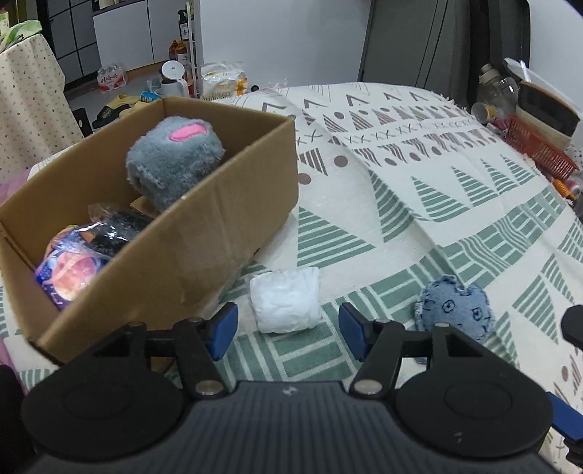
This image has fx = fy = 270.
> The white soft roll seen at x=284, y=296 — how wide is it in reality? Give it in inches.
approximately 1.6 in
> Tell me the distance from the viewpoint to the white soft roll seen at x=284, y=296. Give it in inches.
approximately 6.3 in
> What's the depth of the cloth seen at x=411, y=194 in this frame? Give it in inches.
approximately 10.8 in
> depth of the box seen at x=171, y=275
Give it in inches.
approximately 4.7 in
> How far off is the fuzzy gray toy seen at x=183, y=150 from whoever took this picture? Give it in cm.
approximately 17.2 cm
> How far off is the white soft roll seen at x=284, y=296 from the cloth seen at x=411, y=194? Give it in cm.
approximately 19.9 cm
